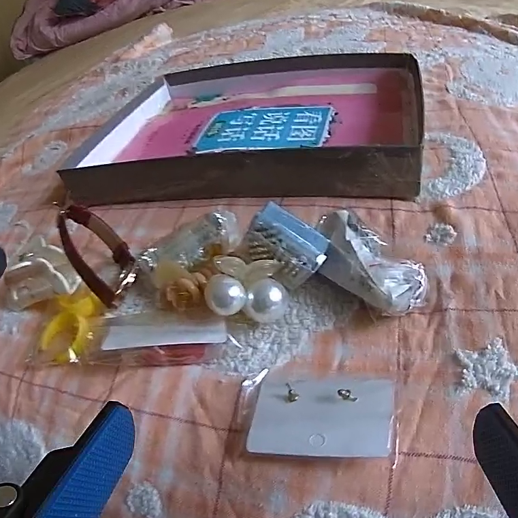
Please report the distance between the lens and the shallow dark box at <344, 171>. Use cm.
26.9 cm.
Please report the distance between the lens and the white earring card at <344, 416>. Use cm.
18.1 cm.
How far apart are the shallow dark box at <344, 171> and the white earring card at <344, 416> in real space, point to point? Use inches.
Best guess: 6.4 in.
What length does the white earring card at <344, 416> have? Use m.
Around 0.064 m long.
